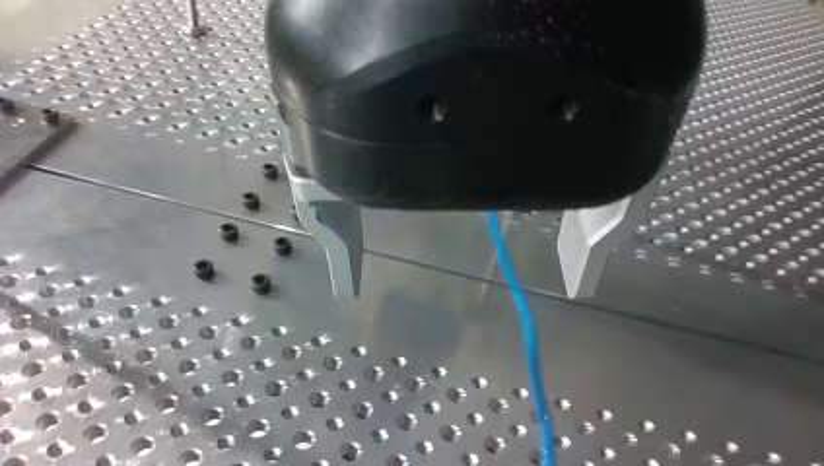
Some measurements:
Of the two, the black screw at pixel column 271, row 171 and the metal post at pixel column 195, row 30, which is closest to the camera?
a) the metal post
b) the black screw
b) the black screw
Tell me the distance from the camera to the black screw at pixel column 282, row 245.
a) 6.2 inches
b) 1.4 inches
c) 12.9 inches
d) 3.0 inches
c) 12.9 inches
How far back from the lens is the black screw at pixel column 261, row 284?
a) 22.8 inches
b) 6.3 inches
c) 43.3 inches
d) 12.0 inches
d) 12.0 inches
